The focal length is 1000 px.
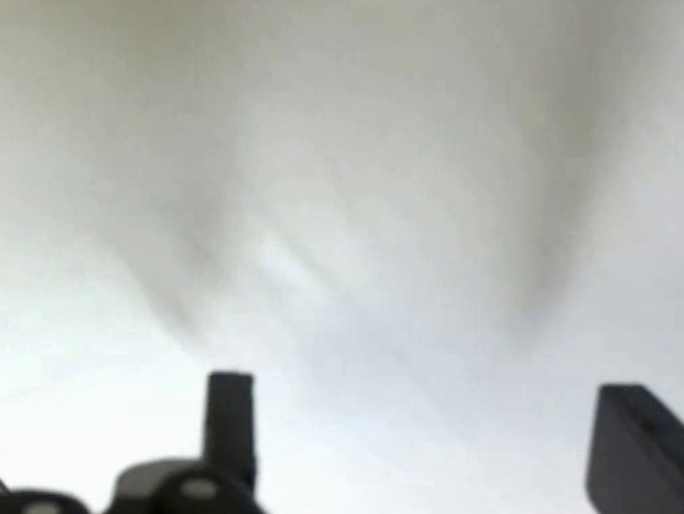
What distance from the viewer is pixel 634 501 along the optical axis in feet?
0.505

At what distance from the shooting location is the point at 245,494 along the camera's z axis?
0.121 metres

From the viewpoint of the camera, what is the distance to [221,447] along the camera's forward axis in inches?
5.29

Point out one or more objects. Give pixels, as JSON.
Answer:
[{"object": "cream-white pillow", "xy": [296, 125]}]

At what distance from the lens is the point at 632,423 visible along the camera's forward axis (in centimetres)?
15.5
